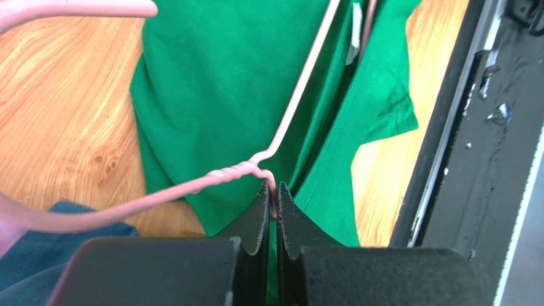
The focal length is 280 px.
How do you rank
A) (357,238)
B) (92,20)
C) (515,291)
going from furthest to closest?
1. (515,291)
2. (357,238)
3. (92,20)

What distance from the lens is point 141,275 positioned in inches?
1.22

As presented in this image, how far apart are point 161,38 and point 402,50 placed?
0.23m

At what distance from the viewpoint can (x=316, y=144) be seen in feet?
0.76

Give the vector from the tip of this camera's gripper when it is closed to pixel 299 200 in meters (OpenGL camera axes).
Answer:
(0.019, -0.017, -0.069)

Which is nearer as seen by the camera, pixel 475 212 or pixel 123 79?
pixel 123 79

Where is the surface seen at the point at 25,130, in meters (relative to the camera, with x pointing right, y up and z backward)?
(-0.186, 0.019, -0.203)

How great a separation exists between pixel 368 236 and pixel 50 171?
28.3cm

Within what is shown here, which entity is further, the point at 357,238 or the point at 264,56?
the point at 357,238

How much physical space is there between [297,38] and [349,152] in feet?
0.37

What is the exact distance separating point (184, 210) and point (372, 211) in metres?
0.18

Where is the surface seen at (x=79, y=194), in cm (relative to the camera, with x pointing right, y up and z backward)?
(-15.2, -3.0, -21.2)

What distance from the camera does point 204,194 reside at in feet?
0.73

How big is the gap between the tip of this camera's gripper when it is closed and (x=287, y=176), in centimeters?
8.7

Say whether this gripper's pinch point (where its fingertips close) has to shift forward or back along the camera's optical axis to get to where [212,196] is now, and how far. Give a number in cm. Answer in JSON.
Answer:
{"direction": "forward", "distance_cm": 7.5}

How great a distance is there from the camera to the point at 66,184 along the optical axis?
210 mm

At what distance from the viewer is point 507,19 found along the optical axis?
331 mm

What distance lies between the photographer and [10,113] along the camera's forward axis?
20.1cm

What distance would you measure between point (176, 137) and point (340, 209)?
0.516 feet

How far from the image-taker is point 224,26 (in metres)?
0.21

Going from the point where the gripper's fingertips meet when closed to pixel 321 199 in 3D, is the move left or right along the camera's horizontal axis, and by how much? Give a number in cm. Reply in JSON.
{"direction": "right", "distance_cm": 4.0}

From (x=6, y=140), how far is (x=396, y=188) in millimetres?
339

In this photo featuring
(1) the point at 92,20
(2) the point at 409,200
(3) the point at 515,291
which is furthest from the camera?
(3) the point at 515,291

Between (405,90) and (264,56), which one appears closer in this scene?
(264,56)

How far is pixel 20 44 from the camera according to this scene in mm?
203

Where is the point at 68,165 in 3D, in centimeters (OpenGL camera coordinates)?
(-16.0, -0.8, -21.0)

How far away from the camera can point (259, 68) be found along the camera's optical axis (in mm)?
223
